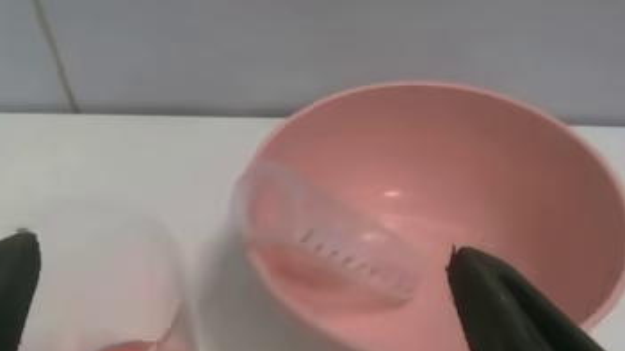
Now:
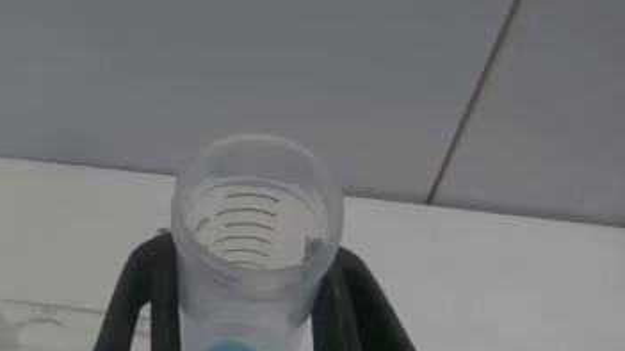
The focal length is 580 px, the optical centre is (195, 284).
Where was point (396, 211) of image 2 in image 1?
[35, 122]
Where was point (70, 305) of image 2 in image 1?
out of view
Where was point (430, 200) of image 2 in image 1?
[71, 108]
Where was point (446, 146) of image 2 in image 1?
[45, 53]
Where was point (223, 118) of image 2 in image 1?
out of view
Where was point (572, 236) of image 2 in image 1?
[195, 129]
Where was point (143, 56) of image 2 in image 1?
out of view
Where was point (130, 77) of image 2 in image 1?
out of view
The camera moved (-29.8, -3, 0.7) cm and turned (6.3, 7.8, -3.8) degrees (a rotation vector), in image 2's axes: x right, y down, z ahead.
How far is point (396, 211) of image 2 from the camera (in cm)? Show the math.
Match in image 1: (35, 122)
Lens distortion: small
Corrected for the turn = (35, 122) rotated by (-6.3, -7.8, 3.8) degrees = (-39, 170)
Disparity in x = -39 - 396 = -435 px
Pixels from centre = -39 - 195 = -234 px
Depth = (focal length · move right - pixels from centre · move ahead) / disparity = (580 · (-29.8) - (-234) · 0.7) / (-435) = (-17284 - (-163.8)) / (-435) = -17120.2 / (-435) = 39.4 cm
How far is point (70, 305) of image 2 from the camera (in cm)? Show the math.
Match in image 1: out of view, so can't triangulate
Depth by eye ≈ 33.2 cm
